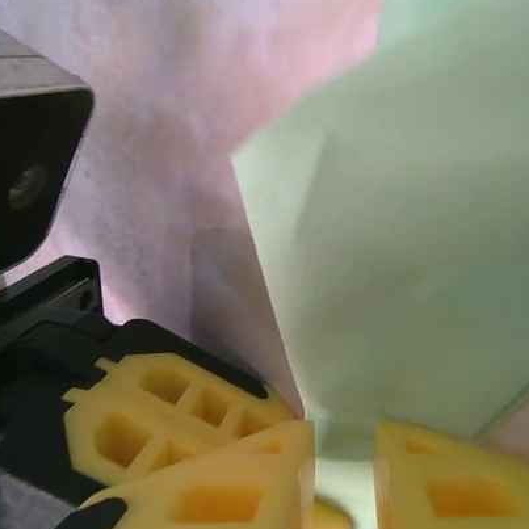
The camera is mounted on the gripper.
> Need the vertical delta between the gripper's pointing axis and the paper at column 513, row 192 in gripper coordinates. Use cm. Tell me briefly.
4.8 cm up relative to the gripper axis.
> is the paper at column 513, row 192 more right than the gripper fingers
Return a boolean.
true
